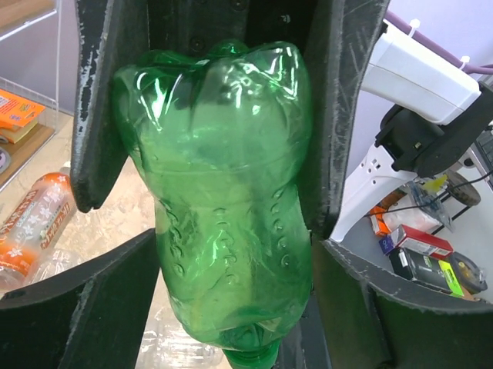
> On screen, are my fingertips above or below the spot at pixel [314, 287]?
In the picture, the fingertips are above the spot at pixel [314, 287].
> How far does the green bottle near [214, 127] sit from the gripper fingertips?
About 8.5 centimeters straight-line.
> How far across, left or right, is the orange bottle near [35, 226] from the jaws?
Something like 28.9 centimeters to the left.
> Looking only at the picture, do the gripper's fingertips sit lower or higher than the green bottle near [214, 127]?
In the picture, the gripper's fingertips appear lower than the green bottle near [214, 127].
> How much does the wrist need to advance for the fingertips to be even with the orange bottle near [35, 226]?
Around 15.4 centimeters forward.
